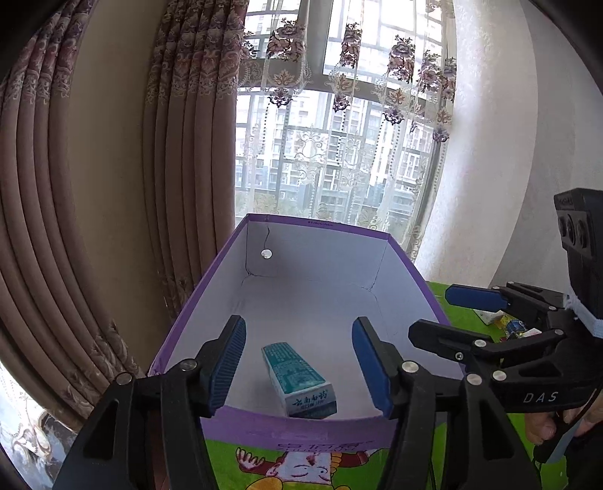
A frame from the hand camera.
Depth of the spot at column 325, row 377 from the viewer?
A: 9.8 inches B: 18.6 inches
A: 9.8 inches
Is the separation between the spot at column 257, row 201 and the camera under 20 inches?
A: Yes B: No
B: No
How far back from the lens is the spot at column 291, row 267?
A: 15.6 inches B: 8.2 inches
A: 15.6 inches
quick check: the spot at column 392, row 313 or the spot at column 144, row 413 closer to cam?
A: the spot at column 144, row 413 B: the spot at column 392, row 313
A: the spot at column 144, row 413
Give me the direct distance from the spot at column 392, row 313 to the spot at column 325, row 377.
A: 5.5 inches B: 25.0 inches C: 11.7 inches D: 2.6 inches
A: 5.5 inches
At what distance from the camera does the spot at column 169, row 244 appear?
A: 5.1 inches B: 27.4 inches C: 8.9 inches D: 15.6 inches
B: 27.4 inches
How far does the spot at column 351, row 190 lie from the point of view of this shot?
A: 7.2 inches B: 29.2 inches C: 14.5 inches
B: 29.2 inches
